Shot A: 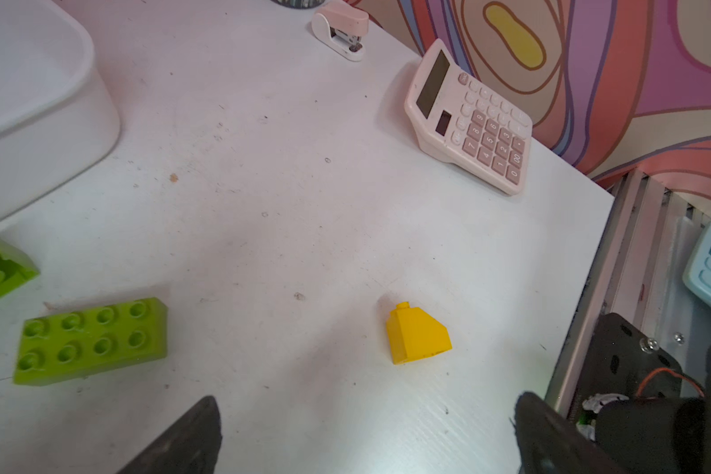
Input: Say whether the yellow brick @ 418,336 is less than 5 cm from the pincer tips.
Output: No.
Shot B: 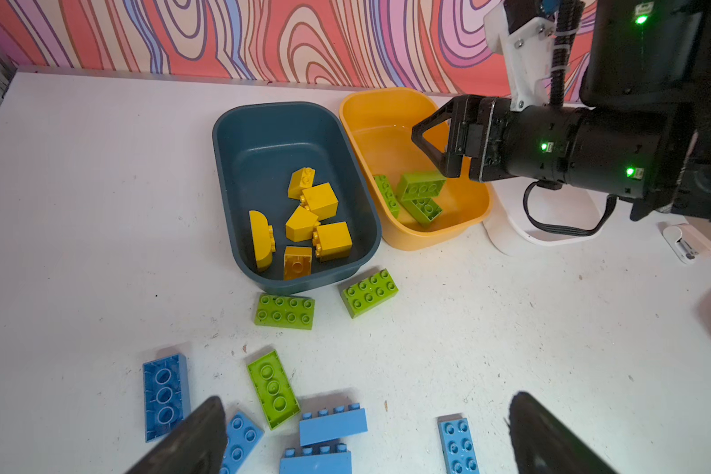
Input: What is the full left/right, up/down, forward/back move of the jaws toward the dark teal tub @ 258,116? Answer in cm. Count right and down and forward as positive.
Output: (-13.9, -5.2, +37.8)
